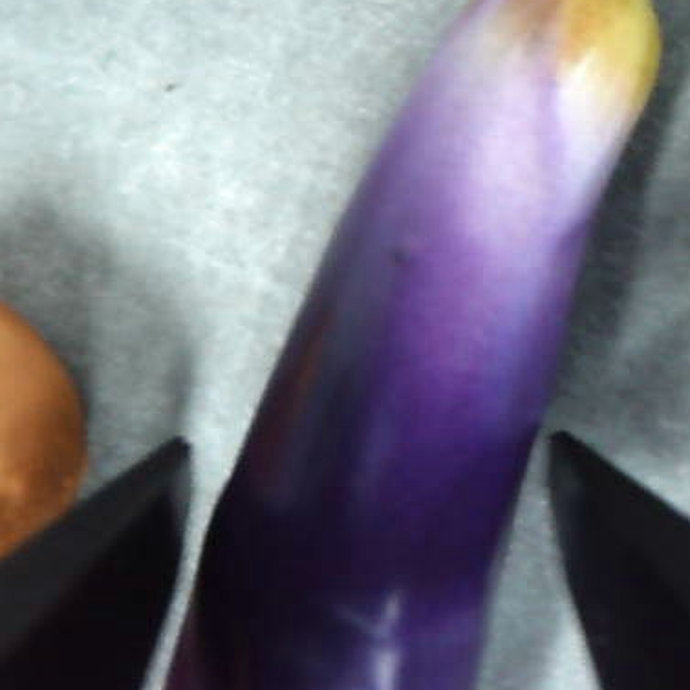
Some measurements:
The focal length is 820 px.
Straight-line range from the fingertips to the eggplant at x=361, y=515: 3.2 centimetres.
